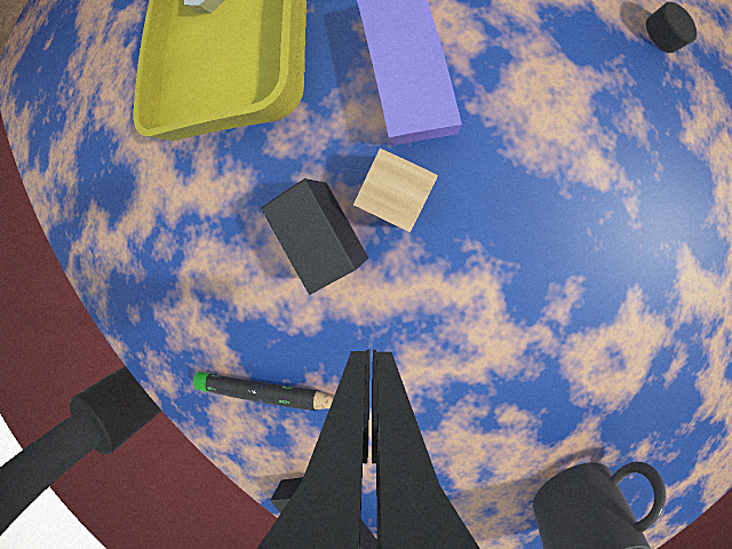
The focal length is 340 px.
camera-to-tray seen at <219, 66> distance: 20.8cm
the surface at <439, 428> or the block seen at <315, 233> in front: The block seen at <315, 233>
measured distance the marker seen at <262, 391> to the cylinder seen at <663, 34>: 40.5cm
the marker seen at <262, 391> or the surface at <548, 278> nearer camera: The surface at <548, 278>
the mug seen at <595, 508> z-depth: 17.4cm
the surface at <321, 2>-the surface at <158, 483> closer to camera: The surface at <321, 2>
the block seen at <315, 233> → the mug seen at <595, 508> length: 28.1cm
